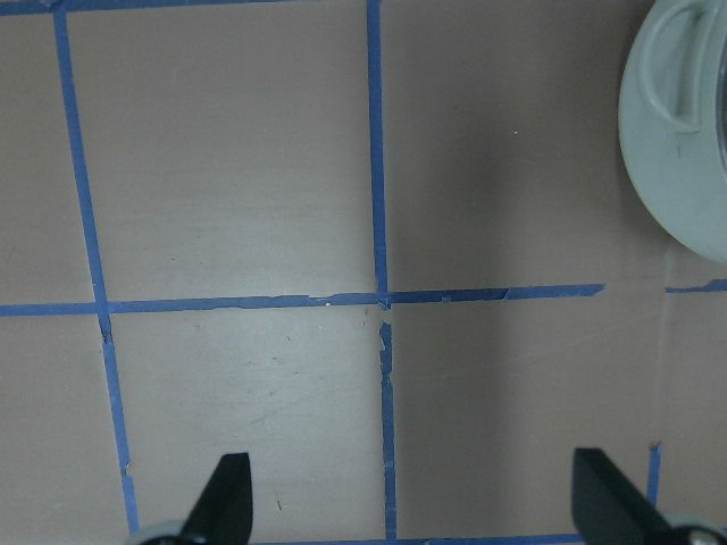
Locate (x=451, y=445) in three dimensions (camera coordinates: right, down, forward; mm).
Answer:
(74, 156, 469)

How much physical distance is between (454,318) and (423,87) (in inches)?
7.40

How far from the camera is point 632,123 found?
383 millimetres

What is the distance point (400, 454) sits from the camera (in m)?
0.471

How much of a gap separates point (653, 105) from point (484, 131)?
11.8cm

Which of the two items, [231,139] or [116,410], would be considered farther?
[116,410]

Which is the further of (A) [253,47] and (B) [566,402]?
(B) [566,402]

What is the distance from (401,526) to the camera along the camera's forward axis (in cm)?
48.7

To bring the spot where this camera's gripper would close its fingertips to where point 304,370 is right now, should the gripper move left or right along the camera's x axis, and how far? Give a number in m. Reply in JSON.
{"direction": "left", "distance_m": 0.067}

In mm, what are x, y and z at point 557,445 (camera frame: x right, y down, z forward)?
(168, 155, 468)

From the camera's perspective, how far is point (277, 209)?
1.396ft

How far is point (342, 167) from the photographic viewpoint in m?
0.418

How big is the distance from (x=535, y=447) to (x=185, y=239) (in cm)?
35.3

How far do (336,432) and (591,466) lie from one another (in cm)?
35.7

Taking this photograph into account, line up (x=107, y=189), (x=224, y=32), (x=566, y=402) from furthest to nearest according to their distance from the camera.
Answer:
(x=566, y=402) → (x=107, y=189) → (x=224, y=32)

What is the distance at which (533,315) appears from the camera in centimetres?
44.2

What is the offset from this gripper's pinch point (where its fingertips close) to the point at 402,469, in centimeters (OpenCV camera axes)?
(1.9, 12.1, 31.4)

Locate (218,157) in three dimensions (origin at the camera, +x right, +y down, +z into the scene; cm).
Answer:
(-11.9, -9.1, 41.7)

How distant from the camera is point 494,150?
41.4 cm

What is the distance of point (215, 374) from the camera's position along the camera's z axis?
457 mm

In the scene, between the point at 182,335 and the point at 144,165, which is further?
the point at 182,335

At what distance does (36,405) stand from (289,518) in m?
0.247

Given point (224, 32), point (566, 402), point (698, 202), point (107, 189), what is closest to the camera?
point (698, 202)

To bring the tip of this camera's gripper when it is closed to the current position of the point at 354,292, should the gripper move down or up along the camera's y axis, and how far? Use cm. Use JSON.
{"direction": "up", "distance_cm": 4.1}

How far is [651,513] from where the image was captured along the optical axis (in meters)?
0.112

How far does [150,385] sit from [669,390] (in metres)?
0.452

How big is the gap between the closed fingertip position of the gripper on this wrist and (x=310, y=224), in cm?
29.1
